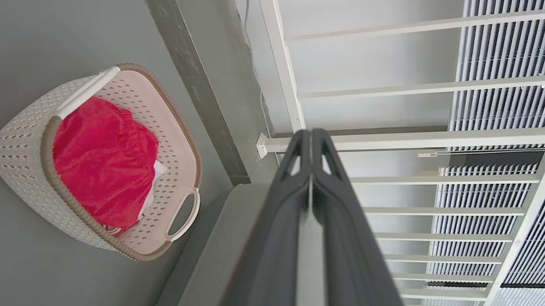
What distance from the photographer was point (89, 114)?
0.459m

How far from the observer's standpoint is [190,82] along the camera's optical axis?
77.3cm

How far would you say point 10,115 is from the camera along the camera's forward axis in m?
0.419

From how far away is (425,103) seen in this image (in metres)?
0.991

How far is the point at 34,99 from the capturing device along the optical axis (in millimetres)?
448

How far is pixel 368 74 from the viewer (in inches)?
40.12

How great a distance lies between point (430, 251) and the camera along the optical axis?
133.5cm

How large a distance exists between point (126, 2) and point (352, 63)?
72.8 centimetres

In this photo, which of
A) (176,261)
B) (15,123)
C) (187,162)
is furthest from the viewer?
(176,261)

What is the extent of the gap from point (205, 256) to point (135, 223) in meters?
0.173

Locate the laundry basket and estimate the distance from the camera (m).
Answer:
(19,146), 0.353 m

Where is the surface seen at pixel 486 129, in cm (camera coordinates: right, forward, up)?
(68.3, 85.3, 7.3)

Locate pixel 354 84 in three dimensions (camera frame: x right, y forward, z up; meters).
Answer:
(0.312, 1.061, 0.263)

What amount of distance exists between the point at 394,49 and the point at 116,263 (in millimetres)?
971

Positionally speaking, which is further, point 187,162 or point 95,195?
point 187,162

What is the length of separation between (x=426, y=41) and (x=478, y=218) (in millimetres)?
780

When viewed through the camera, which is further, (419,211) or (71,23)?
(419,211)

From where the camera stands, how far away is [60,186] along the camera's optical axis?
13.74 inches
